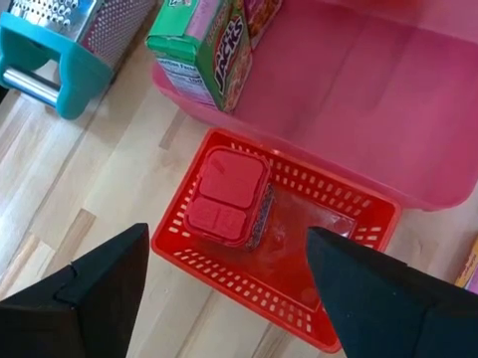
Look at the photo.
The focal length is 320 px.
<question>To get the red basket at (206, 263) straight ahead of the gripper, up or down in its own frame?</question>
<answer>Down.</answer>
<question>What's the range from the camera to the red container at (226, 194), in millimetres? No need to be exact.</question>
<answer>Around 220 millimeters.</answer>
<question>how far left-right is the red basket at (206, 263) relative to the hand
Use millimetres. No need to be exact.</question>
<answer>4 millimeters left.</answer>
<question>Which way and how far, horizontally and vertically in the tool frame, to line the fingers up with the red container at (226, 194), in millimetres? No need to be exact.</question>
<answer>8 millimeters right, 28 millimeters down.</answer>
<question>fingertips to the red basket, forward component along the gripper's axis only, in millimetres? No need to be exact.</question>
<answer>Around 136 millimeters.</answer>
